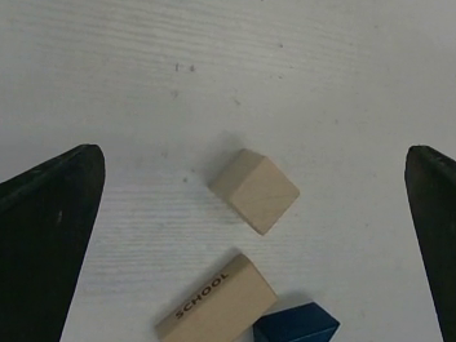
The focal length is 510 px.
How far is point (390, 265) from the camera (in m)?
0.321
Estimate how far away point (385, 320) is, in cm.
32.1
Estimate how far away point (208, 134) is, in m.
0.269
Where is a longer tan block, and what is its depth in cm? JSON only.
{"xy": [235, 297], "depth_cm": 26.4}
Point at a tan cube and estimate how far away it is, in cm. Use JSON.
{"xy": [252, 185], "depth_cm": 24.9}
